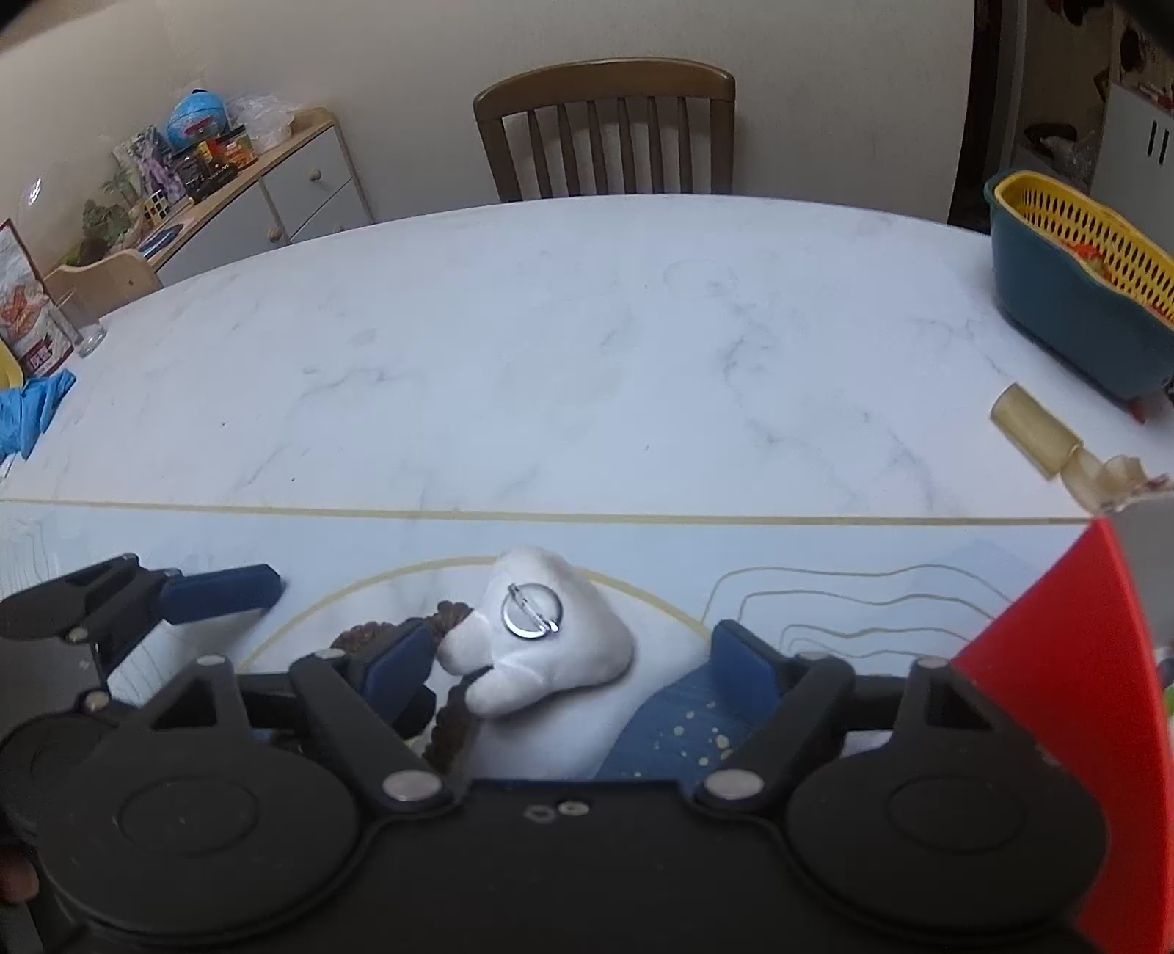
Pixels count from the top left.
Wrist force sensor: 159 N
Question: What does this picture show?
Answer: A black gripper with blue fingertips is over a white marble-patterned table, near a small white plush item with a metal pin on it, with a wooden chair and a cabinet in the background.

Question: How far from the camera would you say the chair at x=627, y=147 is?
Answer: ~33.9 in.

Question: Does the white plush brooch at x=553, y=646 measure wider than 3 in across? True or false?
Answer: False.

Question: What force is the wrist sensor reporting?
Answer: 159 N

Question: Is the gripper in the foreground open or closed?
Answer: It is open.

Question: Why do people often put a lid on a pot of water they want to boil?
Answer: The lid traps heat, so the water boils sooner.

